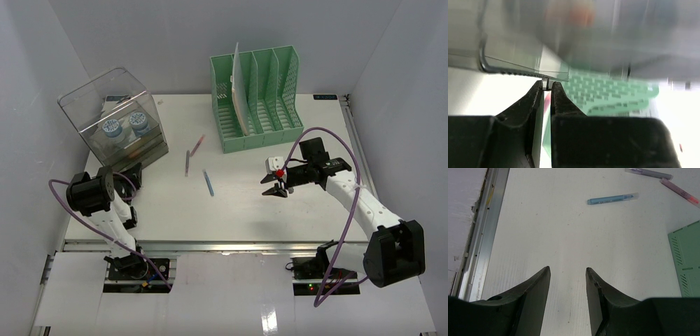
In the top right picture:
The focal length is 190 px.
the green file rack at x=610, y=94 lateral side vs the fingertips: Right
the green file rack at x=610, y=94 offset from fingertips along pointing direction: 17.2 cm
